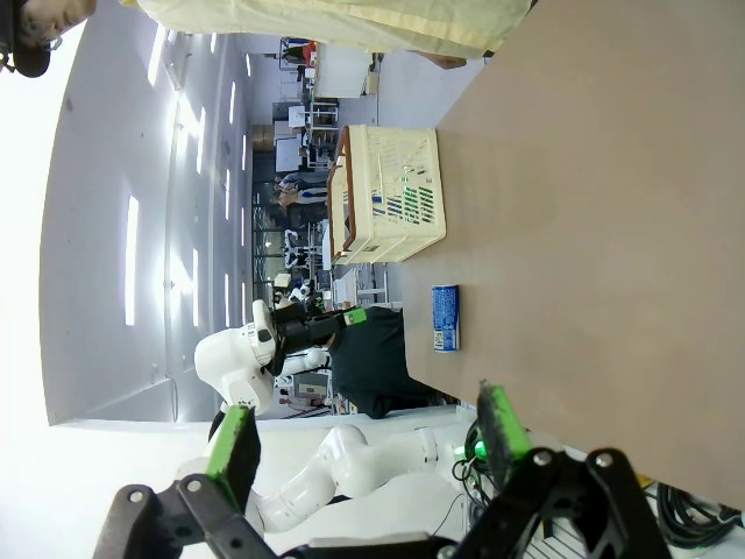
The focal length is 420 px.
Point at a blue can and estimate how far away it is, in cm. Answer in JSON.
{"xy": [445, 318], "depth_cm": 81.3}
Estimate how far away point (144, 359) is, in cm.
307.5
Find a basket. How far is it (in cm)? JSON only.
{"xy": [391, 193], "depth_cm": 85.4}
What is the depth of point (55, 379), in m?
1.863
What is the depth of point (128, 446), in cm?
165.3
